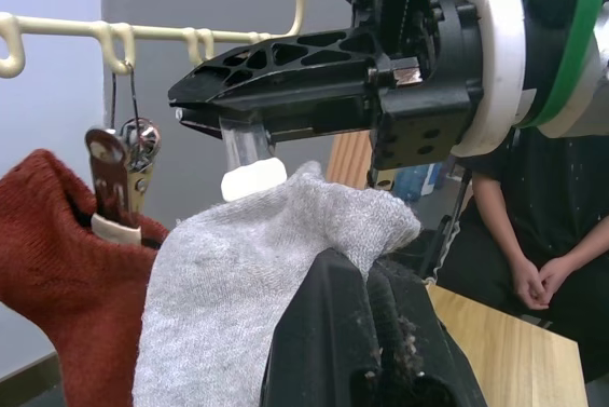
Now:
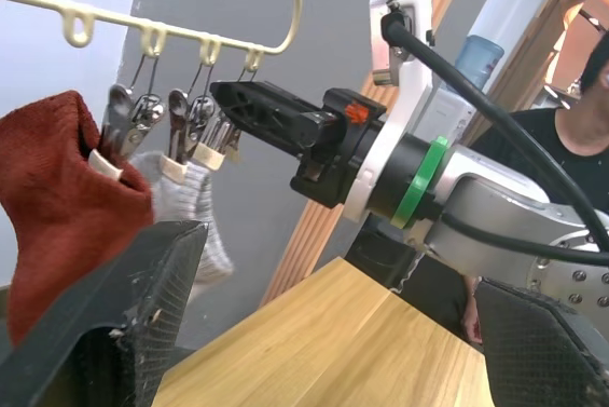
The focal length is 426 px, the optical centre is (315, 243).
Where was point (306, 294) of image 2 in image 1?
hidden
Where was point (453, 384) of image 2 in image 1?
[525, 372]
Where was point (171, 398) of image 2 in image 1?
out of view
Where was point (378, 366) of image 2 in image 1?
hidden
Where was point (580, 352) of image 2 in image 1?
on the gripper
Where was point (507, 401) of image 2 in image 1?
on the gripper
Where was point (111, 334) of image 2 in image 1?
on the gripper
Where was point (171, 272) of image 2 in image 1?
on the gripper
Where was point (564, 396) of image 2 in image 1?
on the gripper
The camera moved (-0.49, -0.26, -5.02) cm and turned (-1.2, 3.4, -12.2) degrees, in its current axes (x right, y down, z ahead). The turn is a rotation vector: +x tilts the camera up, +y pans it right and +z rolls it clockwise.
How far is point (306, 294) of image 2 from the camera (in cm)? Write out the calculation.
In image 1: hidden, so can't triangulate
Estimated depth ≈ 56.5 cm
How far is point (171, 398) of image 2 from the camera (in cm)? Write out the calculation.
In image 1: out of view, so can't triangulate
Estimated depth ≈ 38.1 cm
